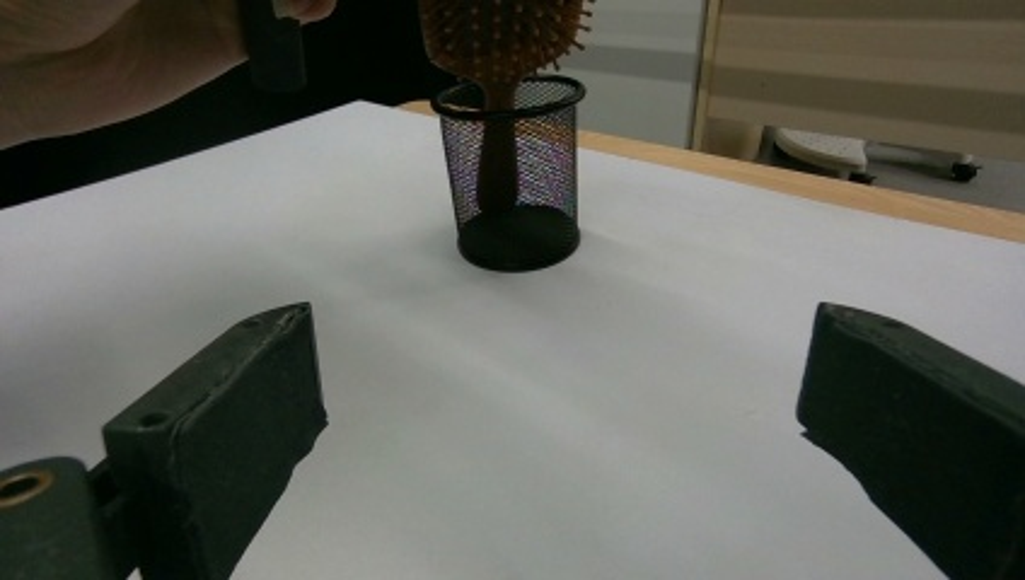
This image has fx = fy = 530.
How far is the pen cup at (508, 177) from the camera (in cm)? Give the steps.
Actual size ≈ 9.4 cm
Edge pixels: (508, 112), (508, 269)
Apparent size = 269 − 112 = 157 px
Distance = focal length × actual size ÷ apparent size = 530 × 9.4 ÷ 157 = 31.7 cm
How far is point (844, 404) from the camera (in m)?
0.08
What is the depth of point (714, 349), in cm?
25.7
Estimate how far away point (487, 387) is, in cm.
24.6
